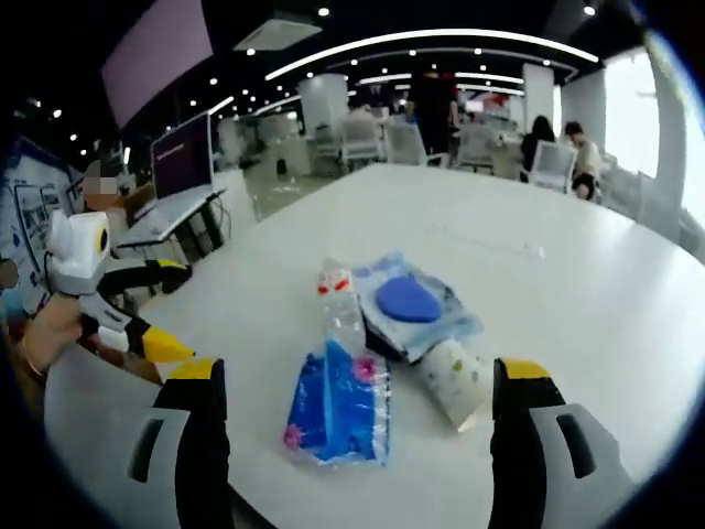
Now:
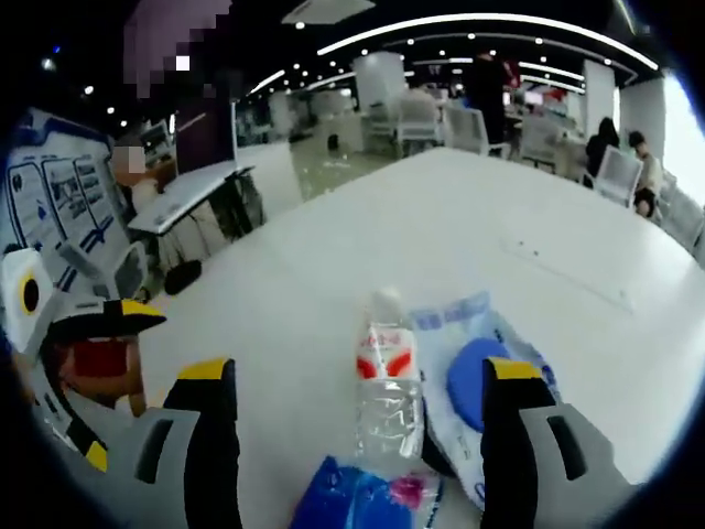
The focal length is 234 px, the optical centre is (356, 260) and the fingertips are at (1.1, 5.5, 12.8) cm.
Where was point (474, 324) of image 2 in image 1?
[393, 271]
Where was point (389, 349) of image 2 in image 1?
[335, 279]
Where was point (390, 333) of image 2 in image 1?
[335, 271]
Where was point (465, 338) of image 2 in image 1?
[387, 278]
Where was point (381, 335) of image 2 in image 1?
[330, 273]
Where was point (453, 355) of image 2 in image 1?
[379, 286]
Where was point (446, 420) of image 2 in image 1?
[378, 316]
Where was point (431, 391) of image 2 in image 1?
[366, 305]
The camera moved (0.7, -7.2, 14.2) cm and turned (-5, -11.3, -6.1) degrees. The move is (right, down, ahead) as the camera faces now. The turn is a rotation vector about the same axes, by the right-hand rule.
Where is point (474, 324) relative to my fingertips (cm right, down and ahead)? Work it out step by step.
Match in image 1: (393, 271)
Lens distortion: too large to triangulate
Estimated depth ≈ 22.1 cm
Right of the camera ≈ 12.5 cm
Down from the camera ≈ 6.9 cm
Offset = (right, down, depth) − fingertips = (12.5, 6.9, 22.1) − (1.1, 5.5, 12.8) = (11.4, 1.4, 9.3) cm
Between the fingers? no
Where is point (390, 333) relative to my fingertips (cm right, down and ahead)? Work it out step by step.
Match in image 1: (335, 271)
Lens distortion: small
Corrected for the turn = (335, 271) rotated by (5, 11.3, 6.1) degrees = (381, 251)
Disparity in y = 251 − 333 = -82 px
Pixels from centre = 251 − 260 = -9 px
Depth = (focal length × move down − pixels from centre × move ahead) / disparity = (234 × (-7.2) − (-9) × 14.2) / (-82) = (-1684.8 − (-127.8)) / (-82) = -1557 / (-82) = 19.0 cm
Right of the camera ≈ 2.8 cm
Down from the camera ≈ 6.1 cm
Offset = (right, down, depth) − fingertips = (2.8, 6.1, 19.0) − (1.1, 5.5, 12.8) = (1.7, 0.6, 6.2) cm
Between the fingers? no
